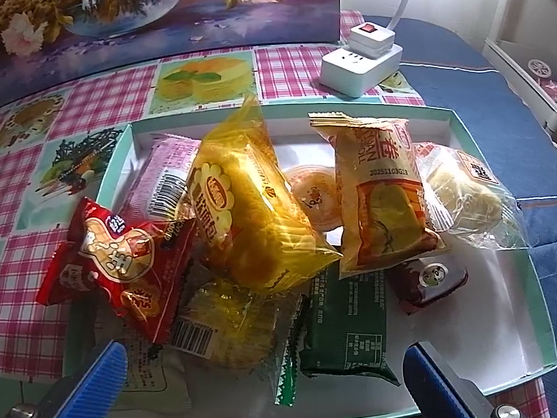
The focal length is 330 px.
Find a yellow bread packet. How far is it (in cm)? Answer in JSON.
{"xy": [263, 242], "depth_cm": 14.3}
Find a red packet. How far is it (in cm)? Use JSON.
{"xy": [137, 264], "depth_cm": 15.9}
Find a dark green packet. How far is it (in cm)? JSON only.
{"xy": [344, 340], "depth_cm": 16.1}
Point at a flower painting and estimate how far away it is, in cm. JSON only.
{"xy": [86, 5], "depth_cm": 30.9}
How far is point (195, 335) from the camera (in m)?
0.16
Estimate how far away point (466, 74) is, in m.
0.34
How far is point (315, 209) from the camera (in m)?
0.19
